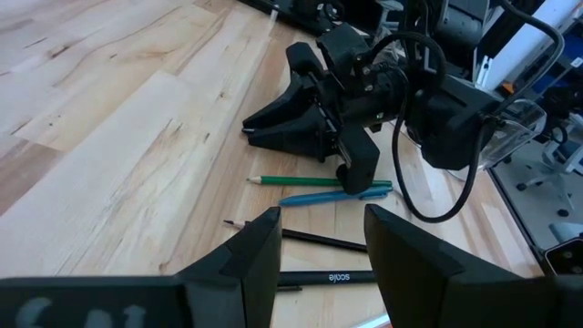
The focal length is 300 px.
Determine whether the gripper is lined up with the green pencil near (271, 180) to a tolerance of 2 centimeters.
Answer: no
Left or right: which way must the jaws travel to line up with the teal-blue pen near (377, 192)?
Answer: right
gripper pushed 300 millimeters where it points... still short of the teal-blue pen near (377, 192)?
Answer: no
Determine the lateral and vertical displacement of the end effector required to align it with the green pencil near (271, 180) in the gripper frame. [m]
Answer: left by 0.031 meters; down by 0.050 meters
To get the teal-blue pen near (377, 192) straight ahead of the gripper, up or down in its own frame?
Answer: down
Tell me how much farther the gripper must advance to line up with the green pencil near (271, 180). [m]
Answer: 0.156 meters
